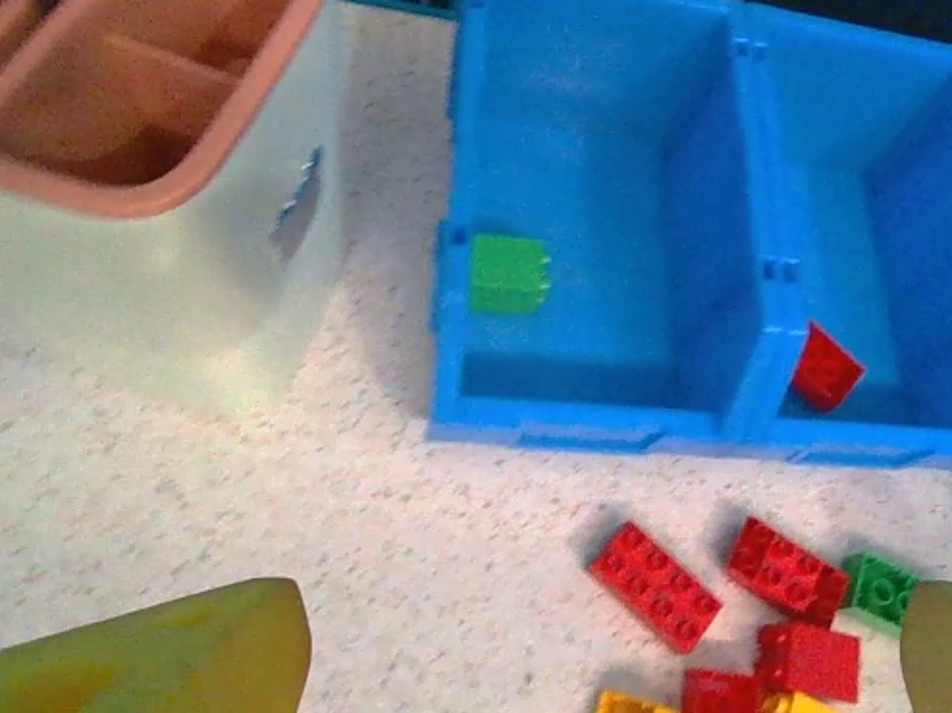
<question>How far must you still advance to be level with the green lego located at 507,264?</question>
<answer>roughly 0.313m</answer>
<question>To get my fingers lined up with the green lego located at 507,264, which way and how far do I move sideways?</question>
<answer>left 0.052m</answer>
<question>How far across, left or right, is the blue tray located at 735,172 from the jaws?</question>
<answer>right 0.066m</answer>
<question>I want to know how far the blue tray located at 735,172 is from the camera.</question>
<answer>roughly 0.380m</answer>
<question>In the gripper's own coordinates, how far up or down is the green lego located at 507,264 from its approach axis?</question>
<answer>down 0.073m</answer>
